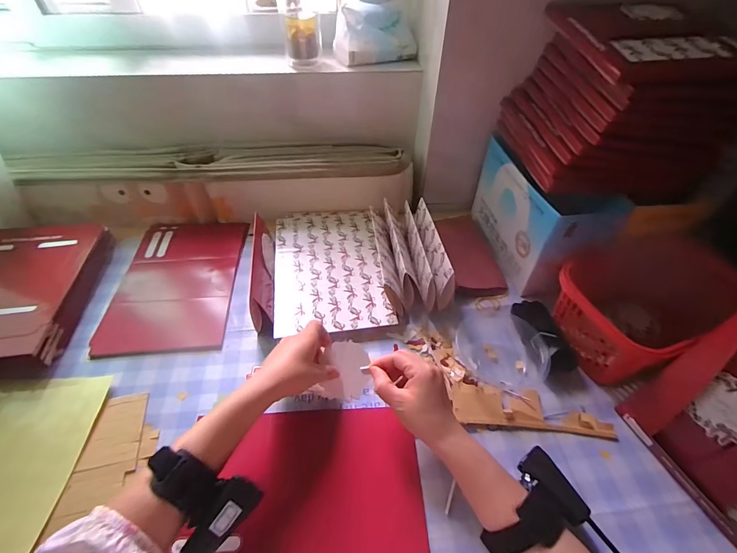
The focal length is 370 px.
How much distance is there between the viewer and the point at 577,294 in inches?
17.48

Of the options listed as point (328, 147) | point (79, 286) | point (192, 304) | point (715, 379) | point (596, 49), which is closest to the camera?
point (715, 379)

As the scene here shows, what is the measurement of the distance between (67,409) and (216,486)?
0.799 ft

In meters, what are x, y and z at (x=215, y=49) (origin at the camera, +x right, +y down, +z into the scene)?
(-0.341, -0.508, 0.818)

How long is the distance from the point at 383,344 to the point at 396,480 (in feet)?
0.570

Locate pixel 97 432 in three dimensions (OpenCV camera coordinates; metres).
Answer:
(-0.316, 0.183, 0.429)

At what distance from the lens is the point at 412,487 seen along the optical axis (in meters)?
0.398

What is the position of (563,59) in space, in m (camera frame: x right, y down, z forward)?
(0.270, -0.301, 0.508)

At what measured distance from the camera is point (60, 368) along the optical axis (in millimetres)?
496

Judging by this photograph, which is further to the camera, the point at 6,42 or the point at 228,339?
the point at 6,42

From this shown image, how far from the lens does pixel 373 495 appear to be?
39.5 centimetres

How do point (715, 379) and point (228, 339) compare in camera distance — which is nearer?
point (715, 379)

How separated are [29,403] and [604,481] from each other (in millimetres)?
682

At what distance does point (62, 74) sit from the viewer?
21.67 inches

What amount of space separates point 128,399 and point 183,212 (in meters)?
0.355

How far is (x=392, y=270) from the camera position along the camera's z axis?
0.544m

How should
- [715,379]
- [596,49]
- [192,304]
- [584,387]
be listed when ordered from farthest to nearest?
[192,304] → [584,387] → [596,49] → [715,379]

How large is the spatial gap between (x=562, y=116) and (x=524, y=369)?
339 mm

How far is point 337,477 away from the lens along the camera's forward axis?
0.404 metres

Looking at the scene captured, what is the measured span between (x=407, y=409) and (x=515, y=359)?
0.709 ft

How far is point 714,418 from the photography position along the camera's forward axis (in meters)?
0.346

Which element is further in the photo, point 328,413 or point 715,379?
point 328,413

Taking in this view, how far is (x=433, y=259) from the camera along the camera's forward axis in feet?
1.834
